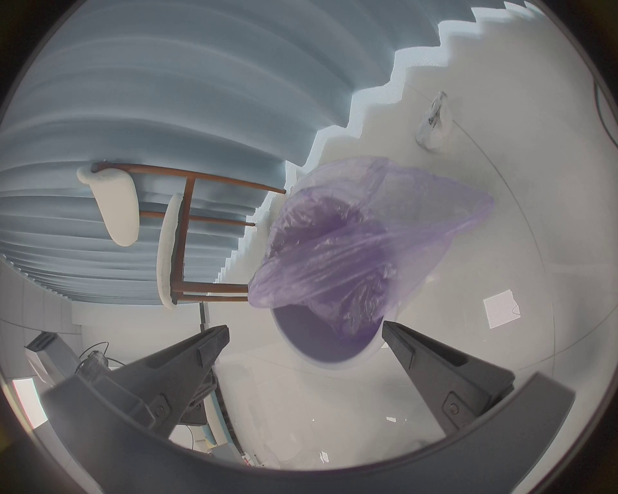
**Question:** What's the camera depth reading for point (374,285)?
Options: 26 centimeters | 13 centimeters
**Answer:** 13 centimeters

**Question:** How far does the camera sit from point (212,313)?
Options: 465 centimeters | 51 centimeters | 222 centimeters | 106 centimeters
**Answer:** 222 centimeters

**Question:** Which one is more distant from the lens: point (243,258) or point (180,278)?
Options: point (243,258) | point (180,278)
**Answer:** point (243,258)

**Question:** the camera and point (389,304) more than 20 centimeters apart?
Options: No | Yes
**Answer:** No

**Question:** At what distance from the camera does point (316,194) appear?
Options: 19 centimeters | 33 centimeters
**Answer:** 19 centimeters

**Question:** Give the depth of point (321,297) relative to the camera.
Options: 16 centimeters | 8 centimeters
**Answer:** 16 centimeters

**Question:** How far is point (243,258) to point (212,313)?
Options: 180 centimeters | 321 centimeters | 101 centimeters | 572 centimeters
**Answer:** 180 centimeters

